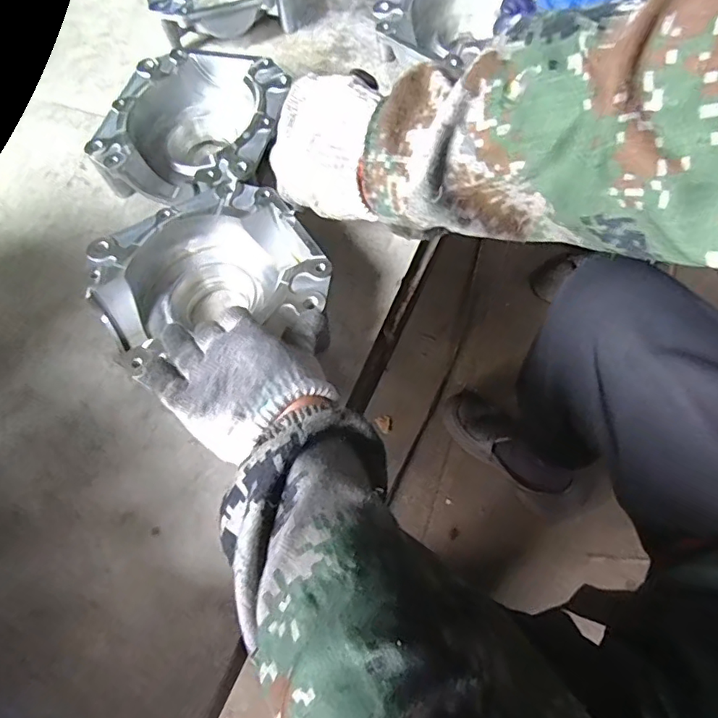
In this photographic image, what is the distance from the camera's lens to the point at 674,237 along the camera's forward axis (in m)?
0.27

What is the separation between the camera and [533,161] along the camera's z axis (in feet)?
0.95

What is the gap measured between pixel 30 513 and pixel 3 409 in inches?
4.04

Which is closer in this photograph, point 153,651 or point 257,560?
point 257,560

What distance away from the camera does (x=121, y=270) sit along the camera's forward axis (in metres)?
0.44

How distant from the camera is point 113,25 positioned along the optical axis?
2.371 feet

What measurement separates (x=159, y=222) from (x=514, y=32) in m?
0.32

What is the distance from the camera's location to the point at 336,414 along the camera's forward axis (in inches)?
11.82

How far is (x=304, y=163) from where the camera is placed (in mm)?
360

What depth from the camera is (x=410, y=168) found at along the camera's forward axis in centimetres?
30.7

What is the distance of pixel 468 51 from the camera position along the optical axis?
1.793 feet

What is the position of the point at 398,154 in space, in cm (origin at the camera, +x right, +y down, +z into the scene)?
(2.3, -12.1, 31.1)

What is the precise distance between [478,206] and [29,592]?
409 millimetres

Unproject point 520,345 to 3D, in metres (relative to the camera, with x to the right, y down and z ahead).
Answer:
(0.297, -0.025, 0.962)

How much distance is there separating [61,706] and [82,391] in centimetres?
23.0

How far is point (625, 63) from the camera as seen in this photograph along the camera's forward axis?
0.792 ft

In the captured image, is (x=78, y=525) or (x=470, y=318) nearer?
(x=78, y=525)

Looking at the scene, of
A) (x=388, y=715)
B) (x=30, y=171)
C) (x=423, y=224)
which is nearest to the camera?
(x=388, y=715)

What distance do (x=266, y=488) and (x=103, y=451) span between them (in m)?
0.23

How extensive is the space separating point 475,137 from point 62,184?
19.46 inches

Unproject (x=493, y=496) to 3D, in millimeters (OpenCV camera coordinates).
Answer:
(212, 217, 823)

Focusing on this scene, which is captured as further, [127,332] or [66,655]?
[127,332]

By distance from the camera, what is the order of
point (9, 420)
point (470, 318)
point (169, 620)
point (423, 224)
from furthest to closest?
point (470, 318) > point (9, 420) > point (169, 620) > point (423, 224)
